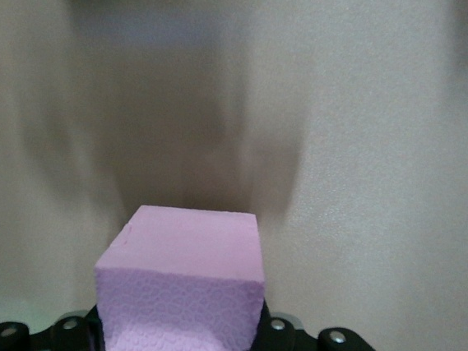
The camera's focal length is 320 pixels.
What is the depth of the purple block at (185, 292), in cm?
11.4
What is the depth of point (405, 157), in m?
0.153
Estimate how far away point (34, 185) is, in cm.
18.6
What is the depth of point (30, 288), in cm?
21.1
